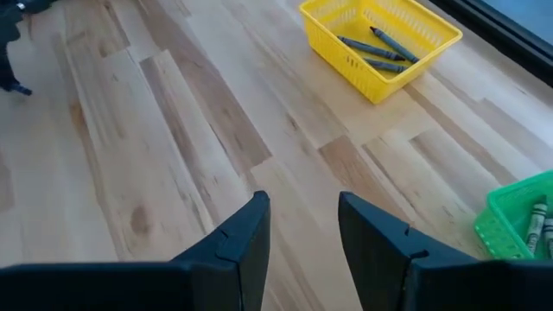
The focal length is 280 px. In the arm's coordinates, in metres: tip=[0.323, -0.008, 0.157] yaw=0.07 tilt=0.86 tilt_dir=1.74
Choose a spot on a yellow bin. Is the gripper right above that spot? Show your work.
Yellow bin: at (337, 17)
Going straight down, the gripper lands at: (312, 263)
Error right in the image ~ 0.046 m
Error up in the image ~ 0.303 m
Image right, in the arm's axes = (cos(yaw), sin(yaw)) = (cos(0.07), sin(0.07)) = (0.998, 0.070)
Image up, in the arm's axes = (-sin(yaw), cos(yaw)) = (-0.070, 0.998)
Move = error right * image right + error up * image up = 0.046 * (0.998, 0.070) + 0.303 * (-0.070, 0.998) = (0.025, 0.306) m
Target = tip + move = (0.323, -0.008) + (0.025, 0.306) = (0.348, 0.298) m
Distance to move = sqrt(0.025**2 + 0.306**2) = 0.307 m
Lined up (within 0.02 m)? 0.307 >= 0.02, so no
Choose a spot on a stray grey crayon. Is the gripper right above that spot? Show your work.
Stray grey crayon: at (390, 67)
Going straight down, the gripper lands at: (312, 263)
Error right in the image ~ 0.106 m
Error up in the image ~ 0.224 m
Image right, in the arm's axes = (cos(yaw), sin(yaw)) = (cos(0.07), sin(0.07)) = (0.998, 0.070)
Image up, in the arm's axes = (-sin(yaw), cos(yaw)) = (-0.070, 0.998)
Move = error right * image right + error up * image up = 0.106 * (0.998, 0.070) + 0.224 * (-0.070, 0.998) = (0.090, 0.231) m
Target = tip + move = (0.323, -0.008) + (0.090, 0.231) = (0.413, 0.223) m
Distance to move = sqrt(0.090**2 + 0.231**2) = 0.248 m
Lined up (within 0.02 m)? 0.248 >= 0.02, so no
